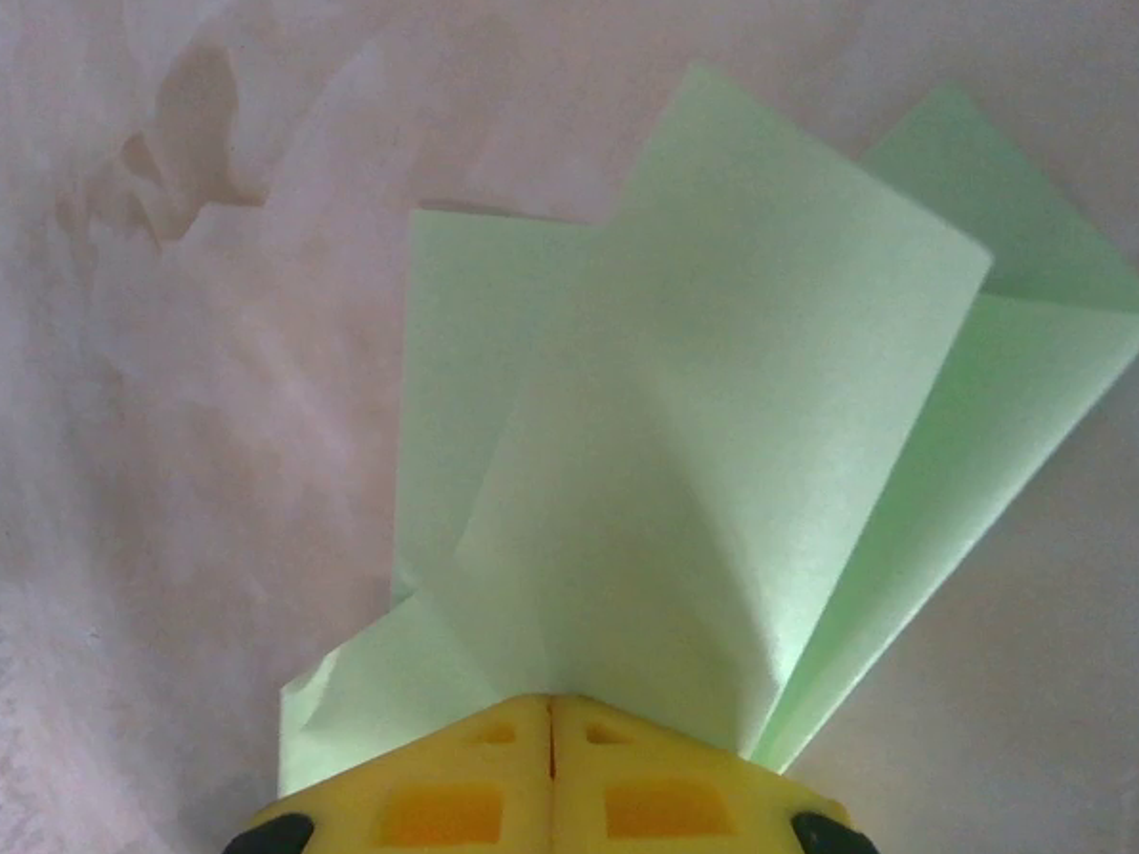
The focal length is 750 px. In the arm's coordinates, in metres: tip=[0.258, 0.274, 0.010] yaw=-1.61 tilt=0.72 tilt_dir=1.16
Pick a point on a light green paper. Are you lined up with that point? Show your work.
Light green paper: pixel (734, 425)
Where the gripper would land if it went straight down: (560, 728)
Offset right in the picture ≈ 0.021 m
Offset up in the picture ≈ 0.042 m
Picture right, in the arm's axes = (cos(yaw), sin(yaw)) = (cos(-1.61), sin(-1.61)) = (-0.039, -0.999)
Picture up, in the arm's axes = (-sin(yaw), cos(yaw)) = (0.999, -0.039)
Move = offset right * picture right + offset up * picture up = 0.021 * (-0.039, -0.999) + 0.042 * (0.999, -0.039) = (0.041, -0.023) m
New position = tip + move = (0.258, 0.274) + (0.041, -0.023) = (0.299, 0.251) m
Distance to move = sqrt(0.041^2 + (-0.023)^2) = 0.047 m
Lined up (within 0.02 m)? 0.047 >= 0.02, so no
